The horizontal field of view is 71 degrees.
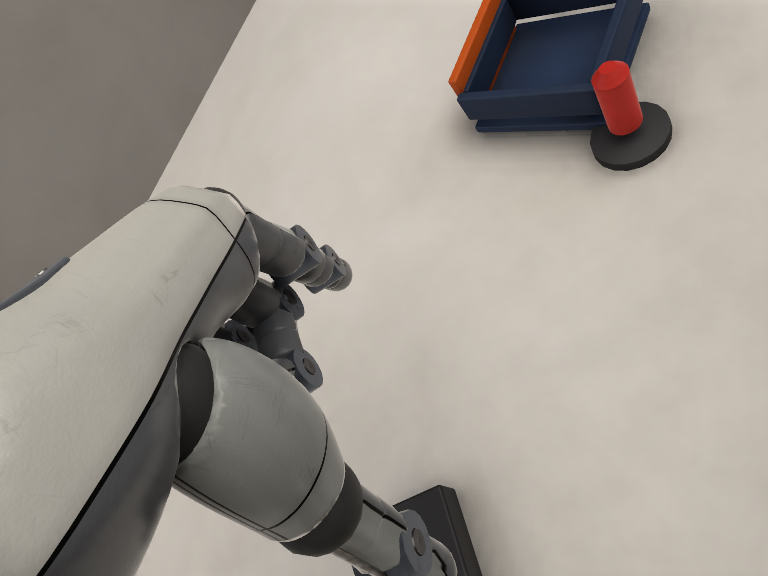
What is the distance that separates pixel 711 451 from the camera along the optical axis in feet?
0.908

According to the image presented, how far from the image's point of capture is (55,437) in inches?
2.70

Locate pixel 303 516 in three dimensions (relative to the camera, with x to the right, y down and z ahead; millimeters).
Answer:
(-16, 47, 109)

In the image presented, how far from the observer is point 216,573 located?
1.384 feet

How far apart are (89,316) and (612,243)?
33.5 centimetres

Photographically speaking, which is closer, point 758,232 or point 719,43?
point 758,232

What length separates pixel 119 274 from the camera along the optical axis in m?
0.095

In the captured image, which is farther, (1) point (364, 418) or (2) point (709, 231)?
(1) point (364, 418)

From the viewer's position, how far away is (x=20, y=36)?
150.4 cm

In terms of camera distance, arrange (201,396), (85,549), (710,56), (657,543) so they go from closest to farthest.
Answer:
(85,549) < (201,396) < (657,543) < (710,56)

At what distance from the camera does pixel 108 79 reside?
169.3 cm

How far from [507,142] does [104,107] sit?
1666mm

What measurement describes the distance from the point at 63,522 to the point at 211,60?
2143 mm

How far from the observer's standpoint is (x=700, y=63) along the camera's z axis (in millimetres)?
370

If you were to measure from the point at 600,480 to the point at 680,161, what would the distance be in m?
0.210

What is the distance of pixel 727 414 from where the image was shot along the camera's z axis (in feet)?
0.916

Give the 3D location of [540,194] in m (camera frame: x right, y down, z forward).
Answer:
(0.117, -0.070, 0.398)

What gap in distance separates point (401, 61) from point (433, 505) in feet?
1.442

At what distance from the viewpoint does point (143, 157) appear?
1.815 meters

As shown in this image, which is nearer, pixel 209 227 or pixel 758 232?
pixel 209 227

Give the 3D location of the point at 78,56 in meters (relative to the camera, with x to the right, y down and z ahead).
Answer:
(-0.927, -0.702, 1.619)

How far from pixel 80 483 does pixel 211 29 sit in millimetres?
2164

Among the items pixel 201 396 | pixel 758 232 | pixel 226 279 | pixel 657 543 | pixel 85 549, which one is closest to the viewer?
pixel 85 549
